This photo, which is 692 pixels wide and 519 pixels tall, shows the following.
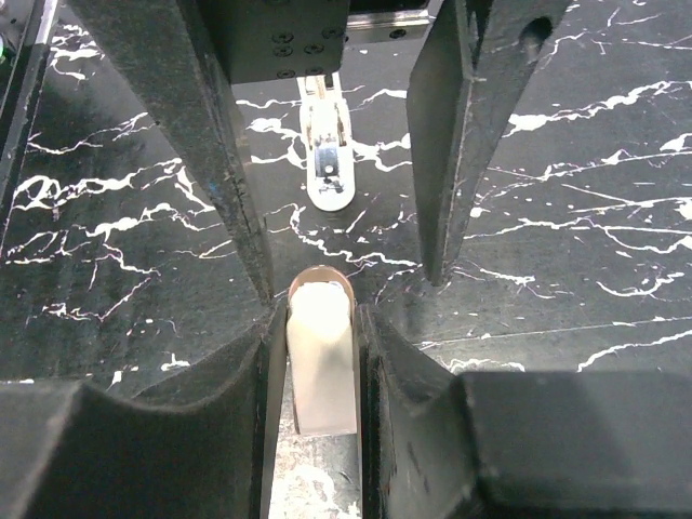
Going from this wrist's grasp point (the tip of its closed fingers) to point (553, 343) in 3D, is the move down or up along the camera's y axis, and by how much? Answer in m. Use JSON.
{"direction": "down", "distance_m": 0.022}

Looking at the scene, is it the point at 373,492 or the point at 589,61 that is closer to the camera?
the point at 373,492

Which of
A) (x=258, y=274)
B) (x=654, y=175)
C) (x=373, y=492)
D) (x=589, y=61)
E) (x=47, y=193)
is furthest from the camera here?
(x=47, y=193)

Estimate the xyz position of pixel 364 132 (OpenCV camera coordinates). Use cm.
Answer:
(1.1, -8.2, 26.8)

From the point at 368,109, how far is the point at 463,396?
10.37 inches

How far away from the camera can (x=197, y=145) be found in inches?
3.96

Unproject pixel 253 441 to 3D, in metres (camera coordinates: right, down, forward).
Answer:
(-0.018, 0.033, 0.080)

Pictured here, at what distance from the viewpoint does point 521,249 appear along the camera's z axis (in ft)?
0.738

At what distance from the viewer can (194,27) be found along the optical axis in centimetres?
8.6

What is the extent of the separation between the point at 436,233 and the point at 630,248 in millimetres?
145

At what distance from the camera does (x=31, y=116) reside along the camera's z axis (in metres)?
0.322

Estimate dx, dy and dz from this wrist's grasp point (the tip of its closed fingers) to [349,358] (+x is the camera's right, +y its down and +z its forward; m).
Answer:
(0.009, 0.014, -0.011)

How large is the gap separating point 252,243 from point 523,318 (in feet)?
0.491

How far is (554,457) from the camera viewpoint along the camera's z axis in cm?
3.0

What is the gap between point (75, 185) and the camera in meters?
0.290

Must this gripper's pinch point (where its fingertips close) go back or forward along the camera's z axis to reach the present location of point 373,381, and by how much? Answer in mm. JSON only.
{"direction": "back", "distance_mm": 66}

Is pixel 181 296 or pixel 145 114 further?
pixel 145 114

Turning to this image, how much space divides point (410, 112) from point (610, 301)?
5.63 inches

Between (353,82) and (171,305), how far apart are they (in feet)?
0.603

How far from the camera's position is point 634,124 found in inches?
9.48

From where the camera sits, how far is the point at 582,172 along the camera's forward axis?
235mm

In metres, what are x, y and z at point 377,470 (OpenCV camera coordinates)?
(0.005, 0.036, 0.073)

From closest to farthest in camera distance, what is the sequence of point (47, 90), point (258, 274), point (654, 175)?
point (258, 274), point (654, 175), point (47, 90)

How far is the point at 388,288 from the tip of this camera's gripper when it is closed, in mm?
85

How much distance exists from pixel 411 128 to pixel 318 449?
153mm

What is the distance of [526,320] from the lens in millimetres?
212

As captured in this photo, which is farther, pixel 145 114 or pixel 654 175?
pixel 145 114
